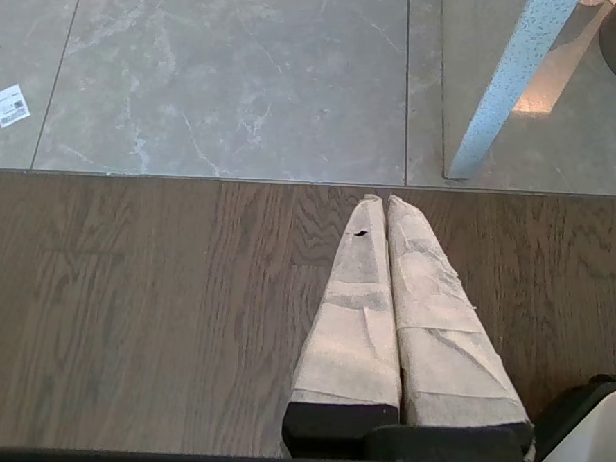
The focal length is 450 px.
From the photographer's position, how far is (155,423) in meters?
0.665

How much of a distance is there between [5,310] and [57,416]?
0.620ft

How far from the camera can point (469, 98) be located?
0.576 m

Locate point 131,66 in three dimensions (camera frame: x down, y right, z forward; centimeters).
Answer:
(-29.9, -32.1, 84.8)

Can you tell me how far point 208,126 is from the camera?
798mm

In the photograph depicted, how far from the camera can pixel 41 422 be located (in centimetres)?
68.0

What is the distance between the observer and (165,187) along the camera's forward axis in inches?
30.26

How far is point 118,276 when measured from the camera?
2.398 ft

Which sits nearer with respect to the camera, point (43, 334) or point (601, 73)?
point (43, 334)

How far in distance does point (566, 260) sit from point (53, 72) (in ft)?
3.110

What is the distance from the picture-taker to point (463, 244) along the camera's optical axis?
0.700 metres

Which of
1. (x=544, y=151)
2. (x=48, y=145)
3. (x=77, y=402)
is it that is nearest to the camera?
(x=77, y=402)

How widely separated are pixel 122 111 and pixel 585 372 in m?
0.868

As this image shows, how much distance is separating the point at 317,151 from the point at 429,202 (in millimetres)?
207

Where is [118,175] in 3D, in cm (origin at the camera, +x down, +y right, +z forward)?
(-9.3, -31.6, 78.2)

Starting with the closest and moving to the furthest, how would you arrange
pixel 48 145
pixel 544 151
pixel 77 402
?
pixel 77 402
pixel 544 151
pixel 48 145

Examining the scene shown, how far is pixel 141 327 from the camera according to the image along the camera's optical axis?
70.5 cm

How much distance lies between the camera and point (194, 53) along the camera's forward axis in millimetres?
847

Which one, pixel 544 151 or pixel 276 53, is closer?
pixel 544 151

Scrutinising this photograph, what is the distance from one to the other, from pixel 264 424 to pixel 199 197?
0.371m

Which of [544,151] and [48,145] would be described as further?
[48,145]

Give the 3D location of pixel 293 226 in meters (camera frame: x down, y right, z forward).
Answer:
(-0.007, -0.023, 0.734)

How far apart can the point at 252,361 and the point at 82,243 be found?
13.32 inches
